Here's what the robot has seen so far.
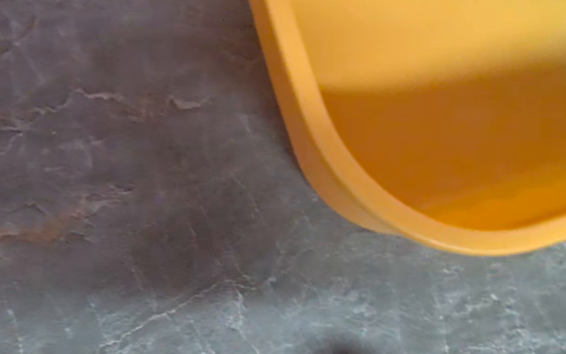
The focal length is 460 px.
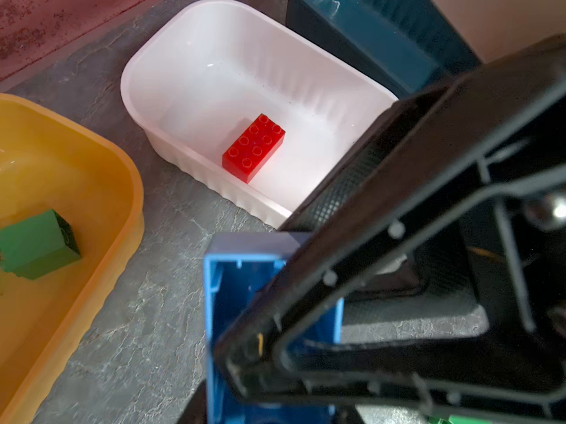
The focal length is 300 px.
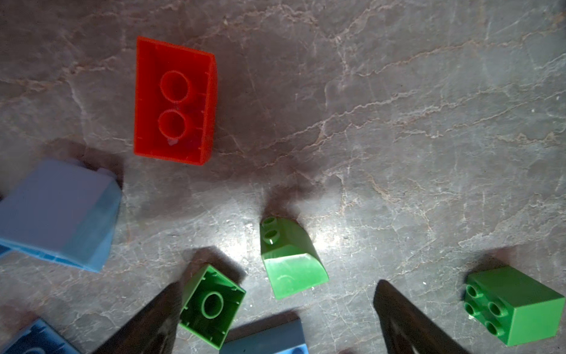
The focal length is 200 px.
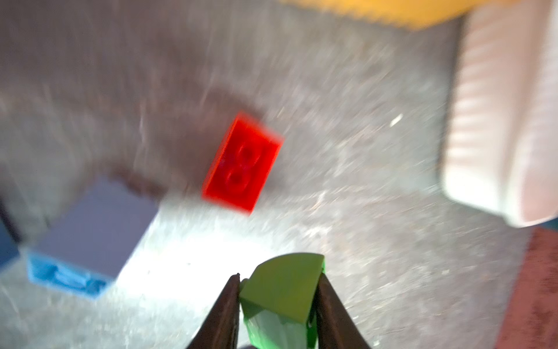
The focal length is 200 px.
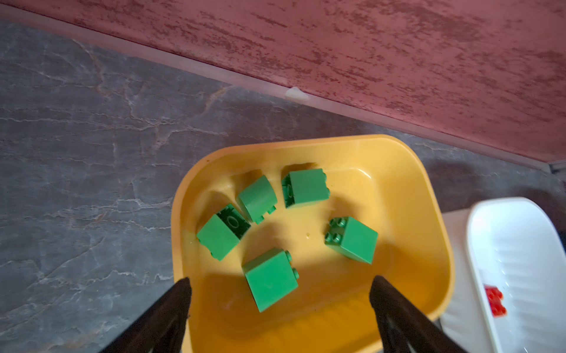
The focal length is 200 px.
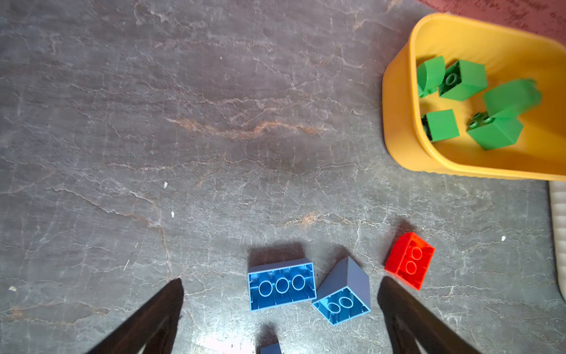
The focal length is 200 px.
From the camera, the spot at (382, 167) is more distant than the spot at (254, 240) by 39 mm.
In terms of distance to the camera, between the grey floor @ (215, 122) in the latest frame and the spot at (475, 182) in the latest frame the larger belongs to the spot at (475, 182) in the latest frame.
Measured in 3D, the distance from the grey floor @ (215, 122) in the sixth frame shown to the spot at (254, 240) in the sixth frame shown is 129 mm.
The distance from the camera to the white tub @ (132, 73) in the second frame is 247 mm.
